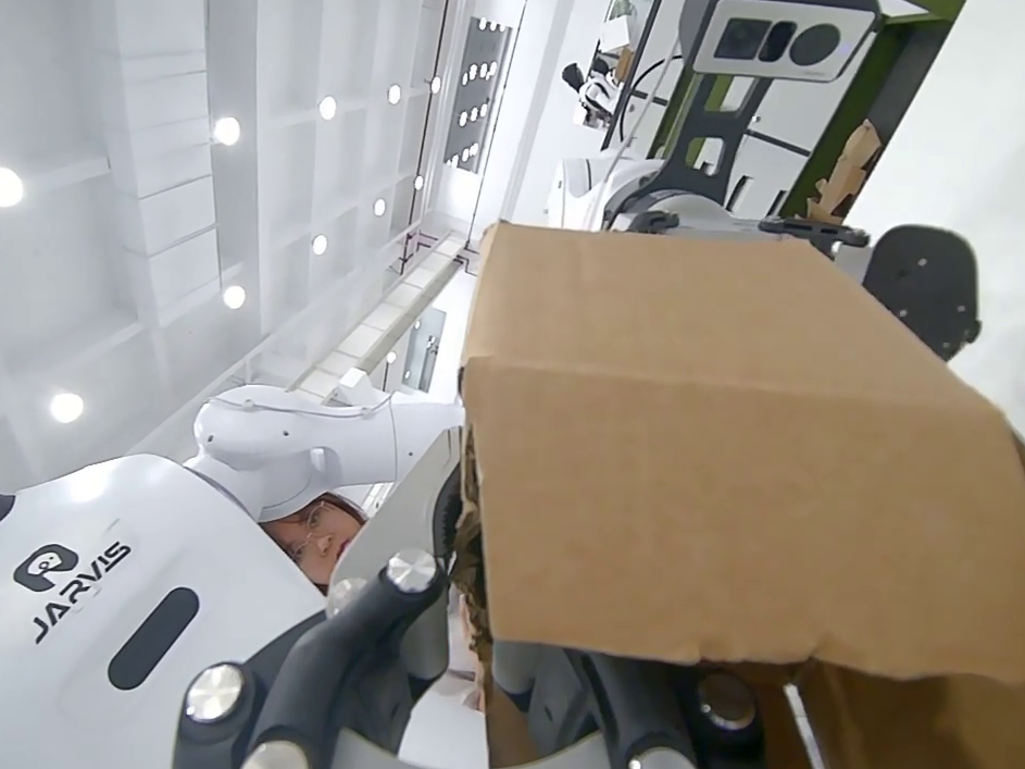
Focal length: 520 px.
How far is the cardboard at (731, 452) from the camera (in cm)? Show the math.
Actual span: about 7.3 cm
Opposite edges: (475, 439), (1021, 468)
Apparent span = sqrt((1021 - 475)^2 + (468 - 439)^2) = 547 px
Depth = focal length * actual span / apparent span = 520 * 7.3 / 547 = 6.9 cm
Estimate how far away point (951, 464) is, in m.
0.07
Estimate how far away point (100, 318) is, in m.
3.83
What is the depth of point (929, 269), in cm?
16.9
